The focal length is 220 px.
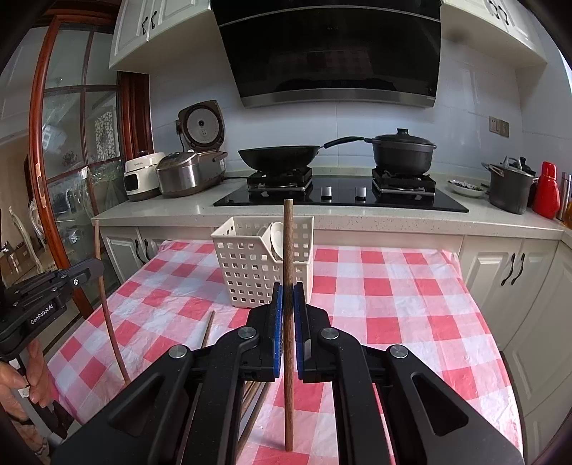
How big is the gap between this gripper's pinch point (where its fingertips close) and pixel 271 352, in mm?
61

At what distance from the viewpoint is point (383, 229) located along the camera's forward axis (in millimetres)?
499

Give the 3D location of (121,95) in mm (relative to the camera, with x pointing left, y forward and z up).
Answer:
(1073, 901, 914)

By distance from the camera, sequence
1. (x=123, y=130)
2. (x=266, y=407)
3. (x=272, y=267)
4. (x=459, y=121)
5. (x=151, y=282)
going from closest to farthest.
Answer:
(x=266, y=407) < (x=272, y=267) < (x=151, y=282) < (x=459, y=121) < (x=123, y=130)

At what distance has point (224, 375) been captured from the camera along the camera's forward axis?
5.3cm

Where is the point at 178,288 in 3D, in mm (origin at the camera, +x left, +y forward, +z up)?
(241, 438, -115)

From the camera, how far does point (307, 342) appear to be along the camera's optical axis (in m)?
0.07

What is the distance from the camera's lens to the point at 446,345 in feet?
0.80

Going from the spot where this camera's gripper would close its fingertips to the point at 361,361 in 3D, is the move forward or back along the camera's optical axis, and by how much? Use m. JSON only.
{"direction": "back", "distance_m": 0.071}

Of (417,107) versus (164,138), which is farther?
(164,138)

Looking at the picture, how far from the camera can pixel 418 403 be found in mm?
39

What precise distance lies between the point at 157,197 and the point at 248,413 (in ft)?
3.40

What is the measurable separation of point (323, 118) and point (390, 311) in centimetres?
91.4

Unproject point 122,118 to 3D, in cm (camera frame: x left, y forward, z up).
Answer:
(105.4, 96.4, 75.5)

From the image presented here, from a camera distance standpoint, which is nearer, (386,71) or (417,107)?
(386,71)

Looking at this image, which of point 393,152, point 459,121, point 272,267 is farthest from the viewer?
point 459,121

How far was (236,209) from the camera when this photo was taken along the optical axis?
61.1 centimetres

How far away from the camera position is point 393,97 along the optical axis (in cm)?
73.6

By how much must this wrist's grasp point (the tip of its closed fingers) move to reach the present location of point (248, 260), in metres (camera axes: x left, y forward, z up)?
(0.059, 0.196, 0.001)

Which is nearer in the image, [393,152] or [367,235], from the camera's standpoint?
[367,235]

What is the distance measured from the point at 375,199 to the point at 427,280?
297 millimetres

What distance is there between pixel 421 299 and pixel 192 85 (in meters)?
1.41

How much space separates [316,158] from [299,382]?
0.99 metres

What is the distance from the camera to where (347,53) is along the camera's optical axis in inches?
24.57

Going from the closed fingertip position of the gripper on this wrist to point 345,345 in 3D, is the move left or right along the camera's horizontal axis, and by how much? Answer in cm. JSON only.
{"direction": "right", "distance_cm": 1.9}

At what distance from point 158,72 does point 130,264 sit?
1.21 metres

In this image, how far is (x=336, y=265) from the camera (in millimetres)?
484
